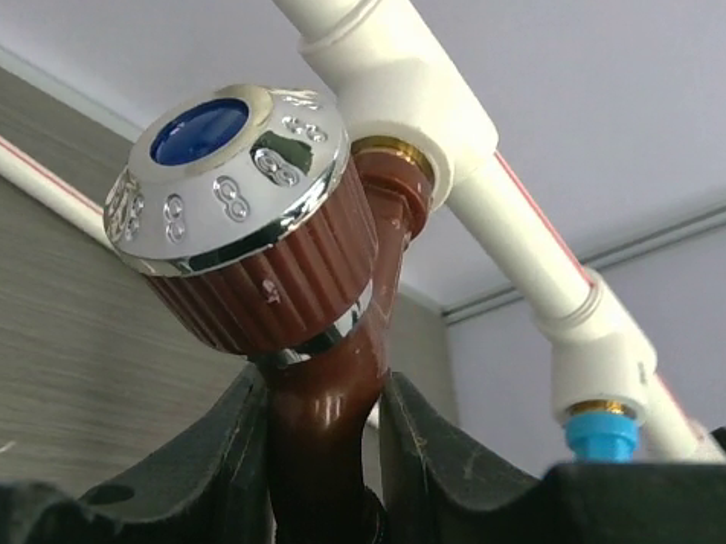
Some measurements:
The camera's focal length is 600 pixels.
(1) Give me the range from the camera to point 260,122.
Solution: Approx. 9.8 cm.
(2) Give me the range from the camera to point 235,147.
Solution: Approx. 9.6 cm.
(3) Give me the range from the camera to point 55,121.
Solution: Approx. 54.8 cm.
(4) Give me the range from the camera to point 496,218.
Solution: Approx. 21.6 cm.
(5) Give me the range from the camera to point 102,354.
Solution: Approx. 49.5 cm.
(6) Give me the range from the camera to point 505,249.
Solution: Approx. 22.8 cm.
